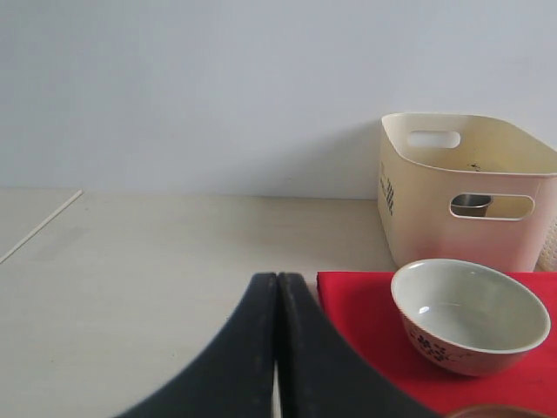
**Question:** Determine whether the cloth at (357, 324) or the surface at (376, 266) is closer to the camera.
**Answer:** The cloth at (357, 324)

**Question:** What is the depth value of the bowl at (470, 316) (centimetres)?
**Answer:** About 39.4 centimetres

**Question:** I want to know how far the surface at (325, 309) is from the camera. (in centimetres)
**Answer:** About 41.5 centimetres

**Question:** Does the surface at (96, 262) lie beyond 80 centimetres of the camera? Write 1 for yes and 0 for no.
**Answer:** 0

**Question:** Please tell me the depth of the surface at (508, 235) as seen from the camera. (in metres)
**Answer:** About 0.441 metres

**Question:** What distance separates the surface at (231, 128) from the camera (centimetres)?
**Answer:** About 61.5 centimetres

